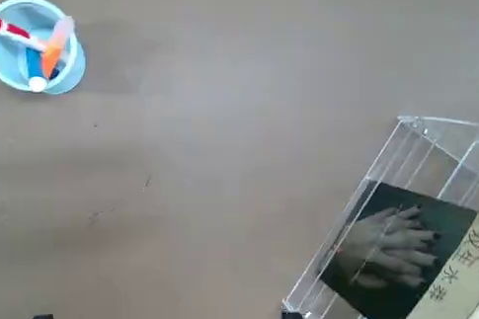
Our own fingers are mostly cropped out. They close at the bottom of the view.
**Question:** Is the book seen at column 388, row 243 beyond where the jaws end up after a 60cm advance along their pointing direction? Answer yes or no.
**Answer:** no

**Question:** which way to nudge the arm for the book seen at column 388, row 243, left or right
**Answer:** right

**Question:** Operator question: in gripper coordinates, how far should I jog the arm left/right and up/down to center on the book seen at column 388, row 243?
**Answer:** 25.1cm to the right and 5.9cm down

